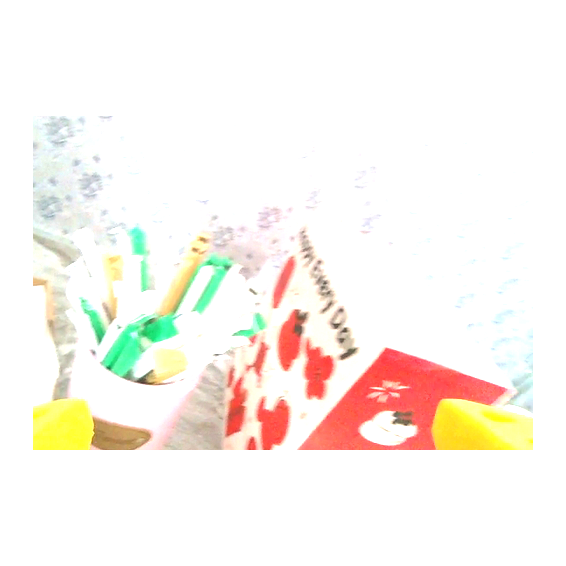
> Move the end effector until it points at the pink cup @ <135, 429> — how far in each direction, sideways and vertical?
That's 100 millimetres left and 146 millimetres down.
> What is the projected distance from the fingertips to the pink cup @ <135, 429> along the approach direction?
127 millimetres.
